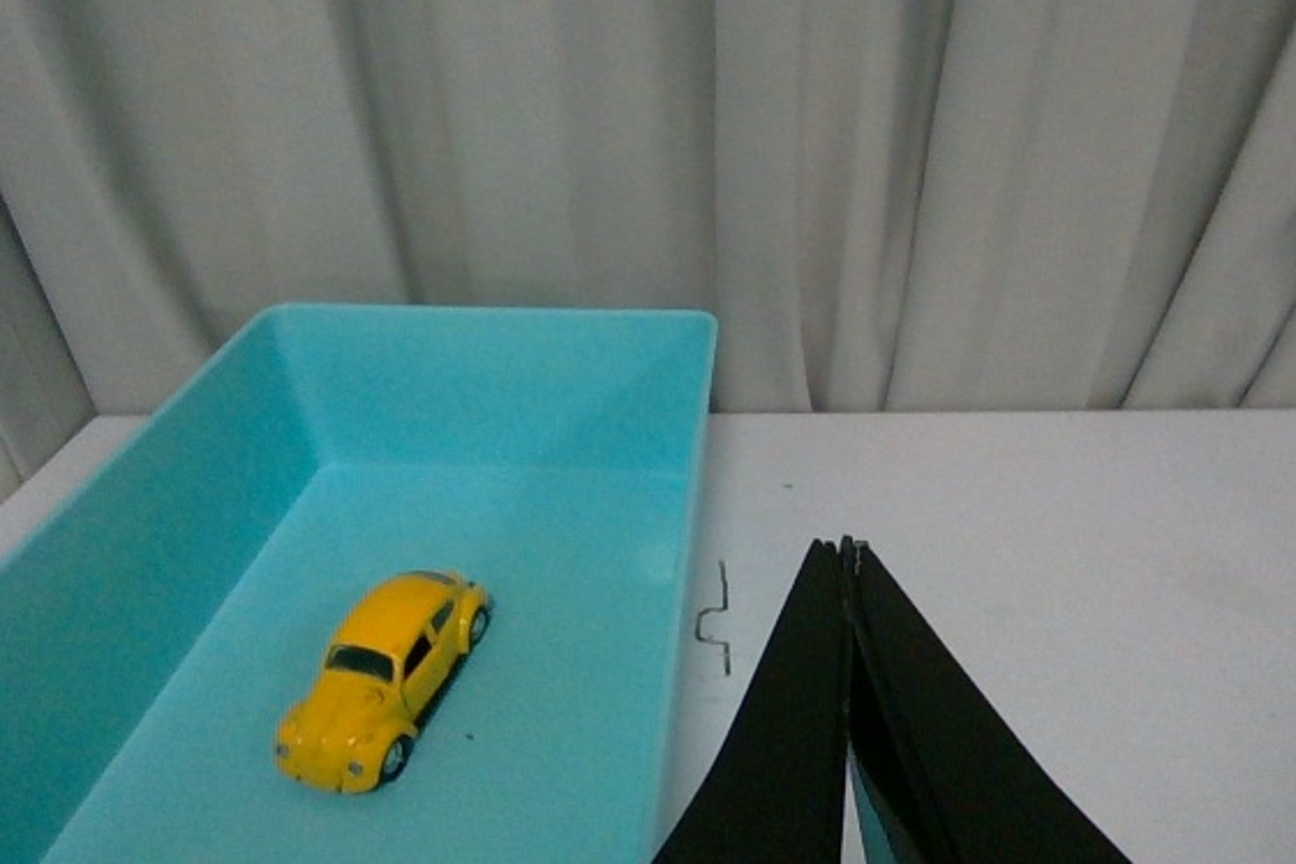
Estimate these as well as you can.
To centre the toy in the photo, should the camera be panned right or left?

left

Of the two sideways gaps around the toy, is the gap to the left border the smaller one?

yes

